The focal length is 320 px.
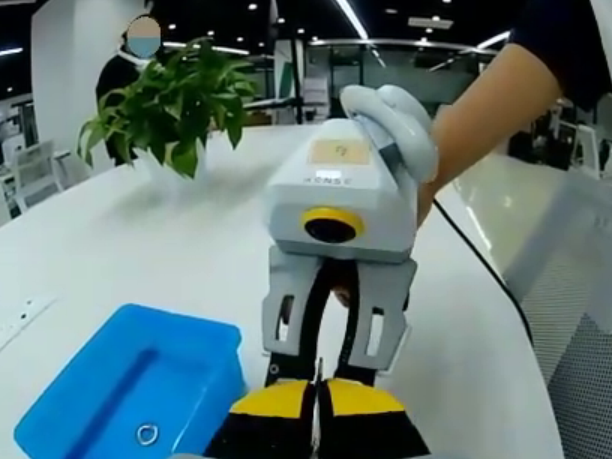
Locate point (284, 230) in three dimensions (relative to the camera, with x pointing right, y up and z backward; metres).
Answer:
(-0.010, 0.000, -0.152)

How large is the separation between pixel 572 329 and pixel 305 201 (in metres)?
0.371

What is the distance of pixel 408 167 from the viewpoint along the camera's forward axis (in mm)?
136

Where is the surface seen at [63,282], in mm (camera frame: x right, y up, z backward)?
(-364, -77, -368)

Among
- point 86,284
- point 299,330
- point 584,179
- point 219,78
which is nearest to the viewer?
point 299,330

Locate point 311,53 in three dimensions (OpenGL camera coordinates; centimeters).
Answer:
(7.9, 326.2, -521.5)

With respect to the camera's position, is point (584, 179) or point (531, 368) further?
point (584, 179)

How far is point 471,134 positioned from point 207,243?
38.8 centimetres

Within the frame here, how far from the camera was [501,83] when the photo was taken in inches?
8.18

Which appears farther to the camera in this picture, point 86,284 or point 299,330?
point 86,284

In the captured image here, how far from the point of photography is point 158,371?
24.0 cm

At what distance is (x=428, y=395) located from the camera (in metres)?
0.212

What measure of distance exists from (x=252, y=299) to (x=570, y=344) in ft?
1.279

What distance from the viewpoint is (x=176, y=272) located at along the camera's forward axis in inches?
15.54

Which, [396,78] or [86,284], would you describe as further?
[396,78]

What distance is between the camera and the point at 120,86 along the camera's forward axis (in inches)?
44.90

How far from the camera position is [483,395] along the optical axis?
7.89 inches

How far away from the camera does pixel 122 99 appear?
58.8cm

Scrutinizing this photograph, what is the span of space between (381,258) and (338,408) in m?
0.093

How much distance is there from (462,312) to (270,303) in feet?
0.738

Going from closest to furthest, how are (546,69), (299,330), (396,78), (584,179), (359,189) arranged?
(359,189), (299,330), (546,69), (584,179), (396,78)

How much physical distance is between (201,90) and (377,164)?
541 mm

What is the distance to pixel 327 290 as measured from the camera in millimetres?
188
